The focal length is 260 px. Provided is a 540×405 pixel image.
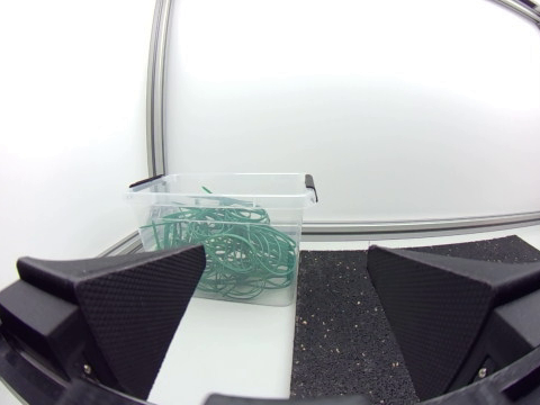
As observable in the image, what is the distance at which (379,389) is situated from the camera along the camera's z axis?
0.609 ft

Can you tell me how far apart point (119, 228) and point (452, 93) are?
0.894m

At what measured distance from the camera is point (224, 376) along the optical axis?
229mm

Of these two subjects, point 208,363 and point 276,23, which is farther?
point 276,23

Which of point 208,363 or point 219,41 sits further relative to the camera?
point 219,41

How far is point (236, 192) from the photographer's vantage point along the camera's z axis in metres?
0.476

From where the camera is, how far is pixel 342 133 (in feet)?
1.904

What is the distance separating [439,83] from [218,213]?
0.629m

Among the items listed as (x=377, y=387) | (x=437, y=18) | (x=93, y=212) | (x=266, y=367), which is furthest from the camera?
(x=437, y=18)

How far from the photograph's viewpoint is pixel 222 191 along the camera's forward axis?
0.479 m

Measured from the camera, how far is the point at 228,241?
0.335 metres

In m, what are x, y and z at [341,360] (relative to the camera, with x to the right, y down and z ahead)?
(0.075, 0.176, 0.235)

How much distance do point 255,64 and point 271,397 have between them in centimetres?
64.7

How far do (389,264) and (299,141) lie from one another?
1.810ft

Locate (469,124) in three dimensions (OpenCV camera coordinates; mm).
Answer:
(548, -206, 519)

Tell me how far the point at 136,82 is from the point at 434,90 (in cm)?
76.1

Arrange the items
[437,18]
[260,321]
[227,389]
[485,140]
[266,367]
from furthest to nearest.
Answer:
[485,140]
[437,18]
[260,321]
[266,367]
[227,389]

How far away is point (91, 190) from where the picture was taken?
0.410 metres

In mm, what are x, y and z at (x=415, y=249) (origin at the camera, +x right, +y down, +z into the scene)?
(305, 104, 471)

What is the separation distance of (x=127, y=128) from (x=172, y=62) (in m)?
0.233

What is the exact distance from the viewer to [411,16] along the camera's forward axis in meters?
0.467

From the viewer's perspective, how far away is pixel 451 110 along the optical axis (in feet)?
1.708
